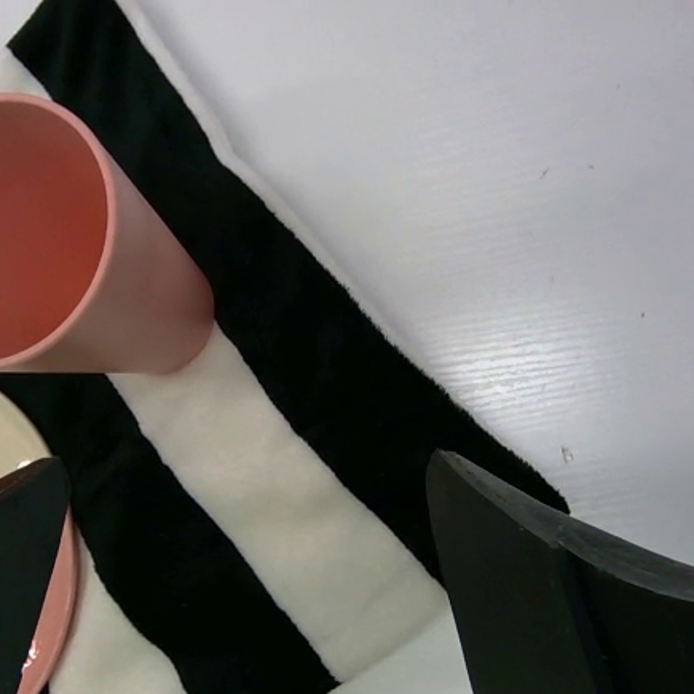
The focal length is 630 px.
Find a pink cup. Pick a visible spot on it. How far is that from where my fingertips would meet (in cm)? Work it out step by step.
Where the fingertips would meet: at (245, 469), depth ≈ 14.9 cm
Pink cup: at (21, 256), depth ≈ 25.0 cm
Forward = object depth − fingertip depth = 25.0 − 14.9 = 10.1 cm
Right of the fingertips ≈ -9.3 cm
Down from the fingertips ≈ -7.1 cm
Distance = √(forward² + right² + down²) = √(10.1² + (-9.3)² + (-7.1)²) = 15.5 cm
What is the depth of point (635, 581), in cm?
7.0
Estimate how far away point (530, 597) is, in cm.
8.7
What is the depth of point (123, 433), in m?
0.306
